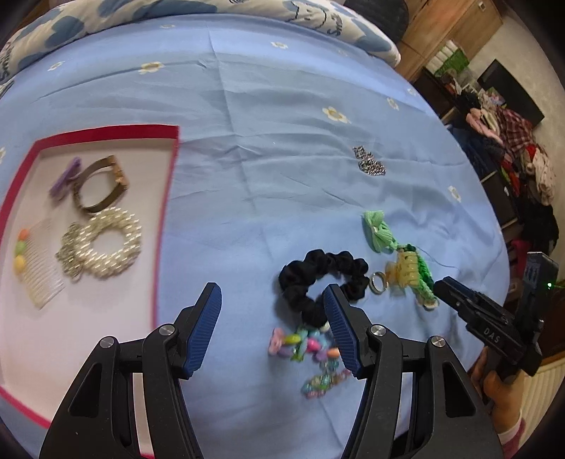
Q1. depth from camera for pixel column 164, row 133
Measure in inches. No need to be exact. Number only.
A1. 7

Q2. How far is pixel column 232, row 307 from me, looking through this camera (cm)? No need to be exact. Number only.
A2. 16

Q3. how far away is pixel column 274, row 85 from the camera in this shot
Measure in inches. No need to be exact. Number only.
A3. 12

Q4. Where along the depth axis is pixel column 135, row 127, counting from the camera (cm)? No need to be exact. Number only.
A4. 17

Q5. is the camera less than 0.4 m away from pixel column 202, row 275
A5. yes

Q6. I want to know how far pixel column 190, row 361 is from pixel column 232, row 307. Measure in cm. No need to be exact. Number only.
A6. 9

